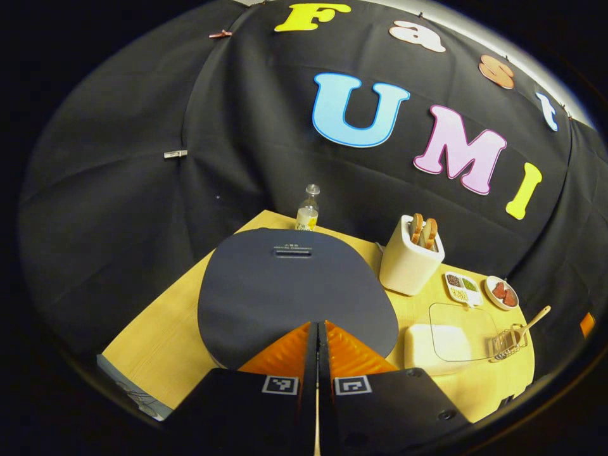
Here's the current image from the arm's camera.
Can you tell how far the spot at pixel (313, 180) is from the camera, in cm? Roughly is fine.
69 centimeters

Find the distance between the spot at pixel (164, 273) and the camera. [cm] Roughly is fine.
77 centimeters

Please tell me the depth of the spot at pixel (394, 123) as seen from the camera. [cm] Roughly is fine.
53 centimeters

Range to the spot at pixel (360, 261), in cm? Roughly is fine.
26 centimeters

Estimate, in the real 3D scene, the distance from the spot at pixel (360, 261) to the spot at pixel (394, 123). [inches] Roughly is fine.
22 inches

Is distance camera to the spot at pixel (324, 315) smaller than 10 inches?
yes

